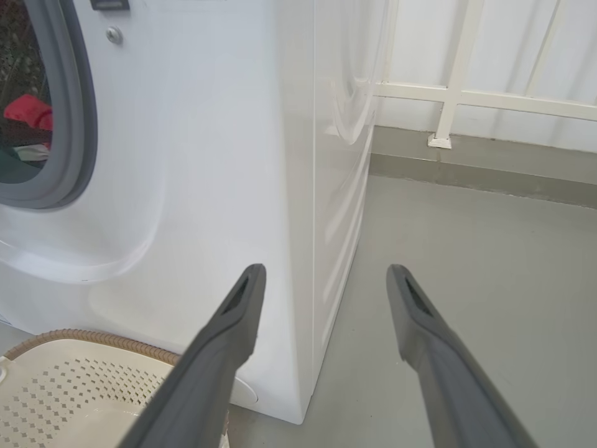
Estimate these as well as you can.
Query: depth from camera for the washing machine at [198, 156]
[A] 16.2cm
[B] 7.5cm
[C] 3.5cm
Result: [A] 16.2cm
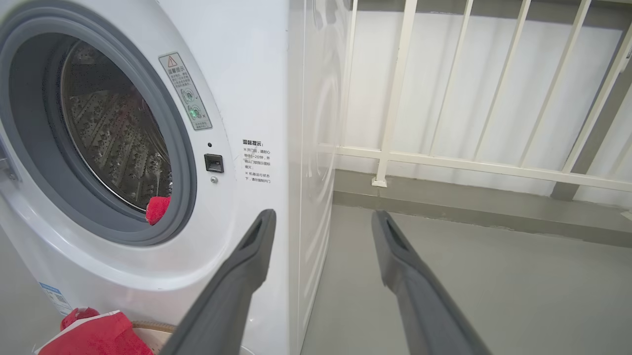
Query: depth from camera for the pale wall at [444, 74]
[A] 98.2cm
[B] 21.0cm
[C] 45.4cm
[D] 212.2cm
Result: [A] 98.2cm
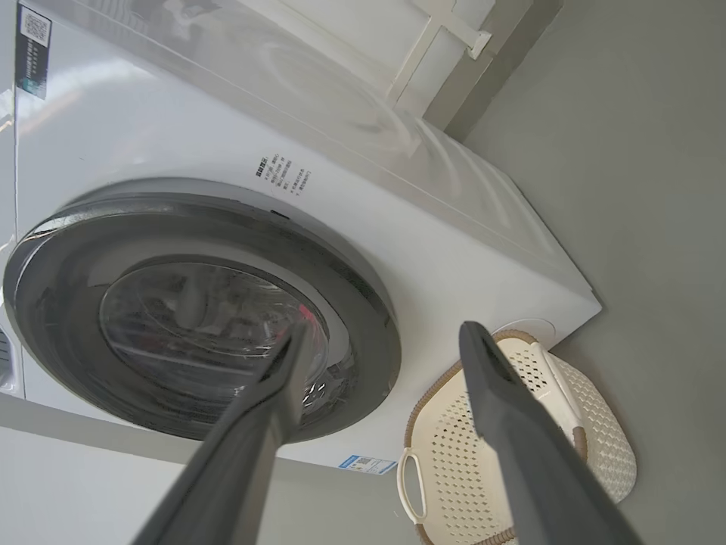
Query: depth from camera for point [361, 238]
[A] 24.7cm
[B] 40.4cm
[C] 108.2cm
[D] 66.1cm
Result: [B] 40.4cm
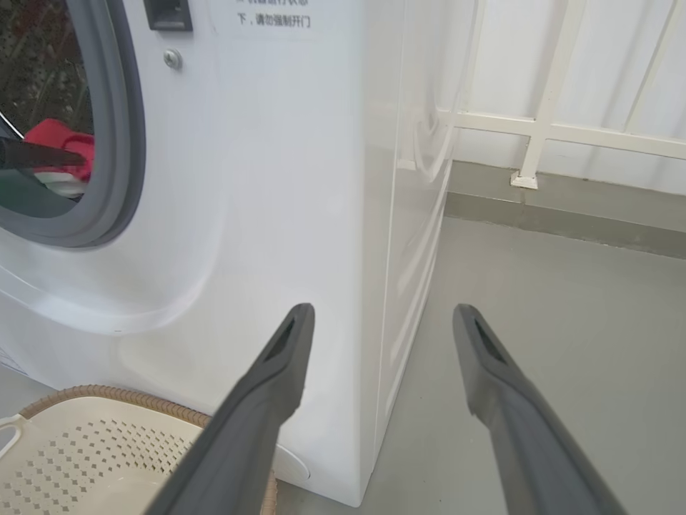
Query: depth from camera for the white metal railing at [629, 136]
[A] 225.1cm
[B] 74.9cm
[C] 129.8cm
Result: [B] 74.9cm
